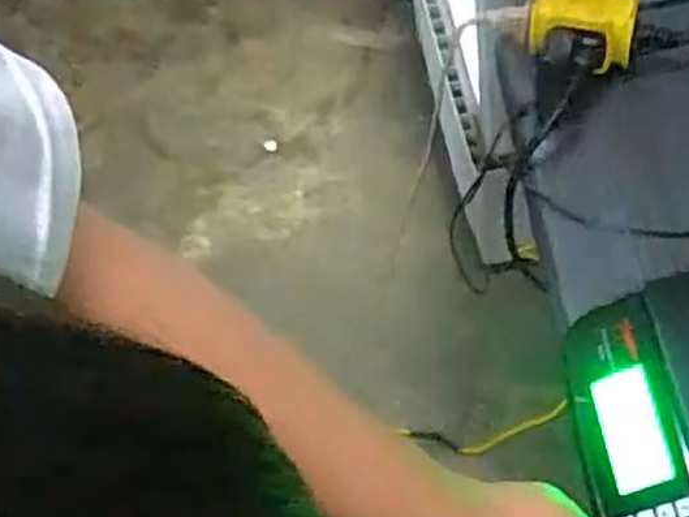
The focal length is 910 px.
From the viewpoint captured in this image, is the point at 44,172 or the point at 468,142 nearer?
the point at 44,172

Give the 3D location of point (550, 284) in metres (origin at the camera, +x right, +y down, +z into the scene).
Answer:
(0.156, 0.019, 0.672)

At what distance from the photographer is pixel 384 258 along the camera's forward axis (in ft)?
4.993

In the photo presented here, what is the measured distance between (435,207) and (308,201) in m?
0.236

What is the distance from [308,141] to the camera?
5.291 ft

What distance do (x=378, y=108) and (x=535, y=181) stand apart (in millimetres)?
952

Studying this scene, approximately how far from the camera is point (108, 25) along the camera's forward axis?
1838 millimetres

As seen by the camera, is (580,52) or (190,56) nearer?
(580,52)

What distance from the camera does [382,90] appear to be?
1.692 meters

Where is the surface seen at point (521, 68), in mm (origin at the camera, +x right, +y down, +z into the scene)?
(140, -146, 712)

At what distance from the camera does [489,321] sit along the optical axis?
1376mm

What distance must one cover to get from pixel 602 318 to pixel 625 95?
0.200 meters

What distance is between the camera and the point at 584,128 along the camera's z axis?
2.238ft

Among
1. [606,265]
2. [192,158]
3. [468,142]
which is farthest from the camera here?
[192,158]

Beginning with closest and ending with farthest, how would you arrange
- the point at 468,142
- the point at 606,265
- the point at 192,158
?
1. the point at 606,265
2. the point at 468,142
3. the point at 192,158

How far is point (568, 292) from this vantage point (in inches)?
25.92

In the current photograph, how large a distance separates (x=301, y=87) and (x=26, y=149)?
1423mm

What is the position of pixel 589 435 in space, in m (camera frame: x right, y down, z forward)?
(0.160, 0.115, 0.570)

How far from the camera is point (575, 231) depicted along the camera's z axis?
0.662m

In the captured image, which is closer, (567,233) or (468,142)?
(567,233)

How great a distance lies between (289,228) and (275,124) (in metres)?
0.186

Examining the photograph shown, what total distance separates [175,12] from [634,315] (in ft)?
4.751

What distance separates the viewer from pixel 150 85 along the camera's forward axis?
178.1 cm
